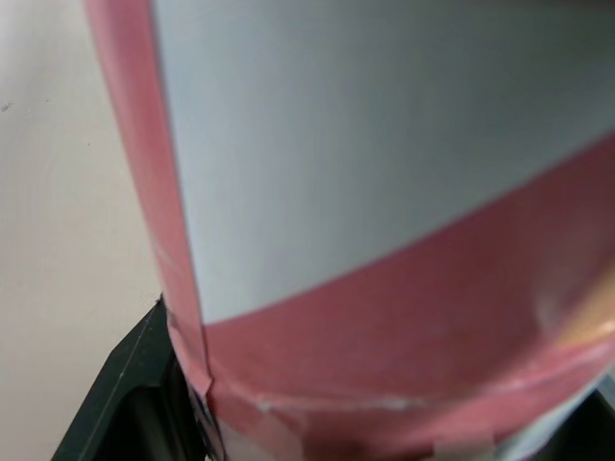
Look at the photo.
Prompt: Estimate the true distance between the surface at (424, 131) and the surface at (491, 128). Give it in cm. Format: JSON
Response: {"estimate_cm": 1.2}

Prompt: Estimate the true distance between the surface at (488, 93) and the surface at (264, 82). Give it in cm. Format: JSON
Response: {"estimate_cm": 3.7}

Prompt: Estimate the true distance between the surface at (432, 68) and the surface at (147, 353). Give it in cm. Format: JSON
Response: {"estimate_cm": 6.6}

